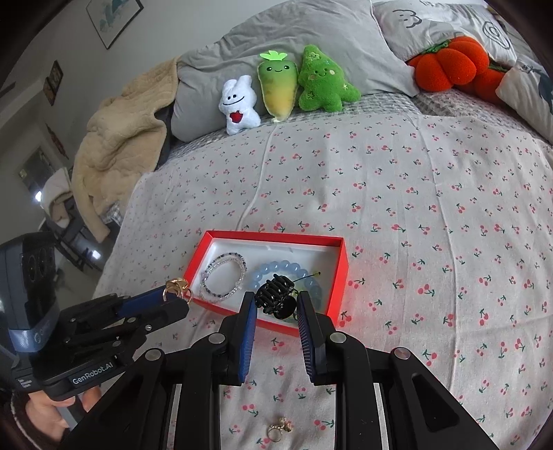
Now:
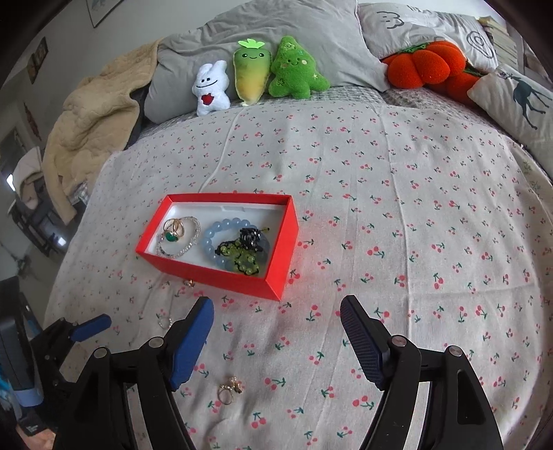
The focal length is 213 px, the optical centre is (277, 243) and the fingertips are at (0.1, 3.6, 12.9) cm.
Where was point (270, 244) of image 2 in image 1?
[323, 290]
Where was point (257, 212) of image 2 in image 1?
[306, 253]
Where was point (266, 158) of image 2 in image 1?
[308, 184]
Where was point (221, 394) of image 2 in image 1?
[270, 432]
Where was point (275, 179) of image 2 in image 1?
[320, 209]
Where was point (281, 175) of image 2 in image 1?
[325, 204]
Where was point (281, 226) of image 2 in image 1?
[336, 271]
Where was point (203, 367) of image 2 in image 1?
[252, 407]
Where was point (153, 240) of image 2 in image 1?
[196, 278]
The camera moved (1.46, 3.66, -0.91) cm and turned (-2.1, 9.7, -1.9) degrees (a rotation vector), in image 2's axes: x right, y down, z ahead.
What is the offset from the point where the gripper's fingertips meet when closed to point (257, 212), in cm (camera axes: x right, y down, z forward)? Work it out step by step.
Match in image 1: (306, 253)
Lens distortion: small
Corrected for the turn = (306, 253) rotated by (2.1, -9.7, 1.9) degrees = (270, 245)
Shift in y = 245 − 212 = 33 px
Pixels from centre = 245 − 243 = 2 px
Depth = (focal length × move down − pixels from centre × move ahead) ÷ shift = (213 × 3.66 − 2 × (-0.91)) ÷ 33 = (779.58 − (-1.82)) ÷ 33 = 781.4 ÷ 33 = 23.7 cm
Right of the camera ≈ -2.2 cm
Down from the camera ≈ -3.6 cm
Offset = (right, down, depth) − fingertips = (-2.2, -3.6, 23.7) − (0.1, 3.6, 12.9) = (-2.3, -7.2, 10.8) cm
If I closed now, would that point be between the fingertips? no
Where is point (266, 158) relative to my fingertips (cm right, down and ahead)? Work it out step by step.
Match in image 1: (308, 184)
Lens distortion: too large to triangulate
Depth by eye ≈ 32.9 cm
Right of the camera ≈ -1.7 cm
Down from the camera ≈ -14.0 cm
Offset = (right, down, depth) − fingertips = (-1.7, -14.0, 32.9) − (0.1, 3.6, 12.9) = (-1.8, -17.6, 20.0) cm
If I closed now, would that point be between the fingertips? no
